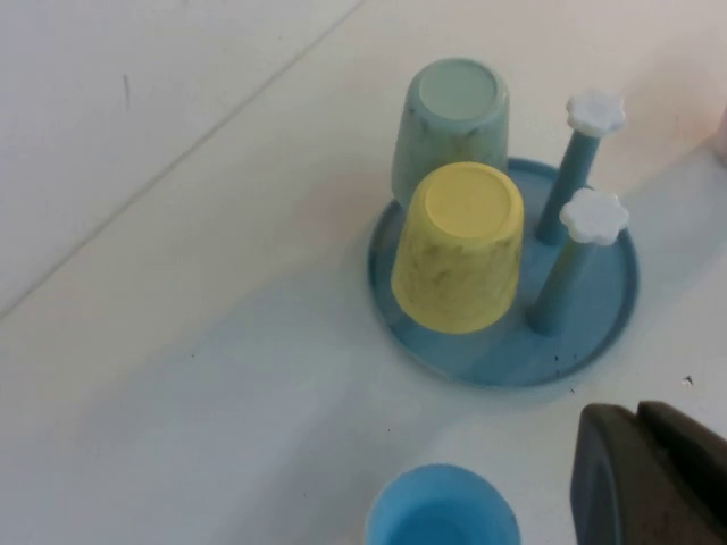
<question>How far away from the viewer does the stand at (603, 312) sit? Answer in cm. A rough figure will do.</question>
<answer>about 48cm</answer>
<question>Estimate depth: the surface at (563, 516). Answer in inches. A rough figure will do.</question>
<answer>about 17in</answer>
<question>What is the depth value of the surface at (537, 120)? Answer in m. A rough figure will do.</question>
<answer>about 0.57m</answer>
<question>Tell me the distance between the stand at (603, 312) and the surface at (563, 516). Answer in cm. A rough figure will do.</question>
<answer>about 14cm</answer>
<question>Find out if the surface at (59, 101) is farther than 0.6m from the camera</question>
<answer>no</answer>
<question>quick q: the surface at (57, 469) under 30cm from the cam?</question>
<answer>no</answer>
